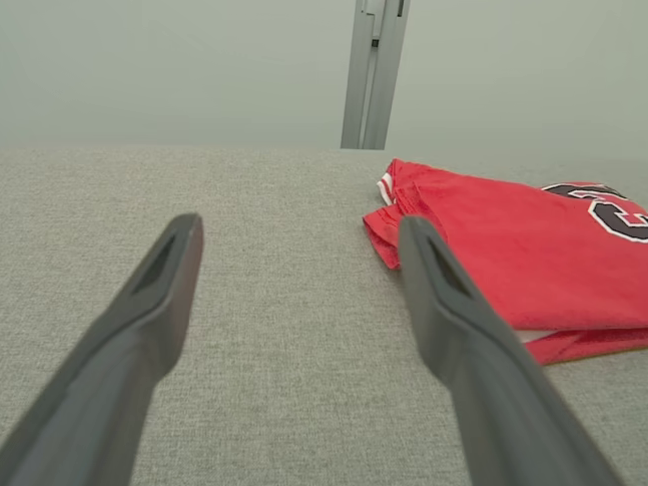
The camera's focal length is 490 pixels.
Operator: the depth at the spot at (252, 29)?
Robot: 727 mm
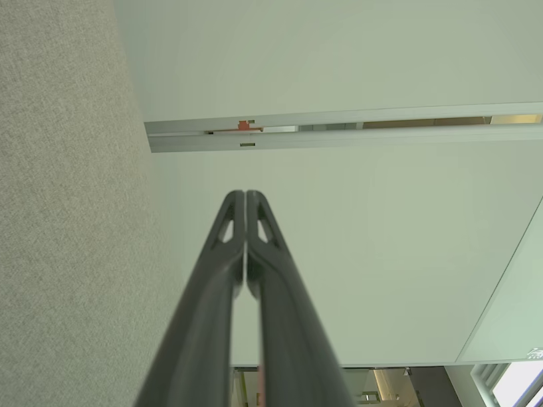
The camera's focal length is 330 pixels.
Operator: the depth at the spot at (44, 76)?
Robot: 199 mm
